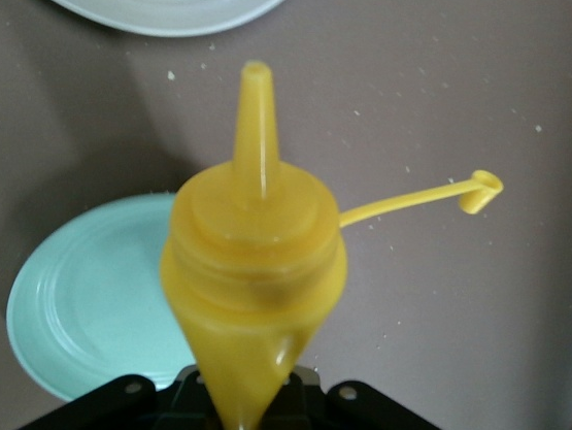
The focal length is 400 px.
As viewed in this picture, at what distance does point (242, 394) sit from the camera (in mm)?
108

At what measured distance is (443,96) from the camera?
0.979ft

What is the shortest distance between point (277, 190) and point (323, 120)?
15.6 cm

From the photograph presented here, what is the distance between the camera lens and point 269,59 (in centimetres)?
25.0

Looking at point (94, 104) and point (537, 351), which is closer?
point (94, 104)

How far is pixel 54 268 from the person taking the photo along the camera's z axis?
0.26m

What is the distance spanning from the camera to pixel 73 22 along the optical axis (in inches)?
8.31

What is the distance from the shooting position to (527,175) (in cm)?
36.3

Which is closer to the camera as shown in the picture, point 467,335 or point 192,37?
point 192,37

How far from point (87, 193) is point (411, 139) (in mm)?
236

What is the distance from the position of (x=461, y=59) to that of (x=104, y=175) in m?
0.26

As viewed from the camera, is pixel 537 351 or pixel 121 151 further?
pixel 537 351

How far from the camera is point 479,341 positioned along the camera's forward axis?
465mm

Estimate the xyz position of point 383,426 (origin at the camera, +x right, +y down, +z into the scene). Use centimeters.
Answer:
(2.4, 5.1, 9.7)

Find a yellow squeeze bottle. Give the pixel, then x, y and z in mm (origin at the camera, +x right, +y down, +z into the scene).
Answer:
(254,266), at (-9, 14, 111)

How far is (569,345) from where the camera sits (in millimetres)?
532

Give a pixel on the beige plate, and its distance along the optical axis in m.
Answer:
(170, 2), 0.208 m

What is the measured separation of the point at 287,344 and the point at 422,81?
0.790ft

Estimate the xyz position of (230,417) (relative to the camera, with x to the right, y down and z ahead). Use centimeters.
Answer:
(-1.5, 5.5, 11.0)
